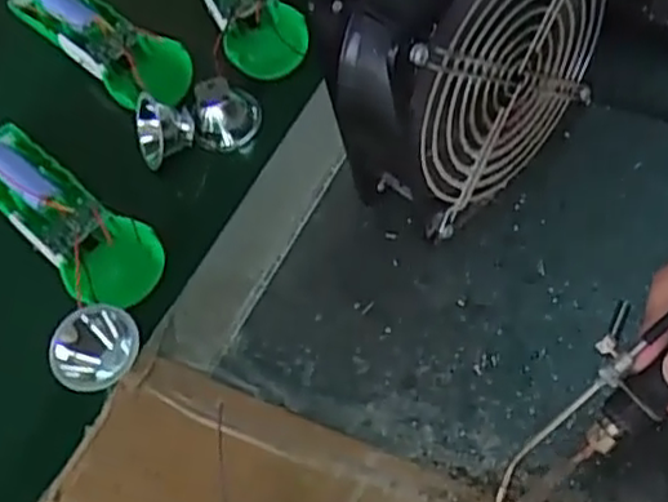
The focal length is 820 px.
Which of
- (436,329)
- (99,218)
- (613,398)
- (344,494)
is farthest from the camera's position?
(99,218)

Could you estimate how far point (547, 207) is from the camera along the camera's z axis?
1.417 ft

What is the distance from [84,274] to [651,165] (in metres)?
0.299

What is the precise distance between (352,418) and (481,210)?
133mm

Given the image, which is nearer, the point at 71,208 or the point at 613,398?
the point at 613,398

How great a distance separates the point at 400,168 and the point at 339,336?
0.091 meters

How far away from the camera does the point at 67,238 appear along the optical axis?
0.449 meters

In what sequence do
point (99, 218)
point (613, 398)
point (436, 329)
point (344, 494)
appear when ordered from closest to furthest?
point (613, 398)
point (344, 494)
point (436, 329)
point (99, 218)

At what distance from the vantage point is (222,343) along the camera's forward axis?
0.427 meters

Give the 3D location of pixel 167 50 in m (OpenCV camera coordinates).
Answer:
(-0.091, -0.110, 0.491)

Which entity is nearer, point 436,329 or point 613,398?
point 613,398

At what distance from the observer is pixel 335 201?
457mm

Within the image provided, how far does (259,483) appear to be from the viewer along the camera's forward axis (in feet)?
1.252

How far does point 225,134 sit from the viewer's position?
0.490 m

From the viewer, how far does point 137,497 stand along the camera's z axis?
38.6 centimetres

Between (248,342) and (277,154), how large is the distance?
0.133 metres

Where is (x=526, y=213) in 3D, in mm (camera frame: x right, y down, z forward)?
(104, -20, 433)

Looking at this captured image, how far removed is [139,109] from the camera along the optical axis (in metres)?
0.481

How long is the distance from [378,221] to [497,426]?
0.130m

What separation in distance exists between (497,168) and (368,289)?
0.092 metres

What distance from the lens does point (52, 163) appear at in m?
0.479

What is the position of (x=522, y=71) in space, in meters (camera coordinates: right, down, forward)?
(0.089, -0.083, 0.383)

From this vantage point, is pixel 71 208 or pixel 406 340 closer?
pixel 406 340
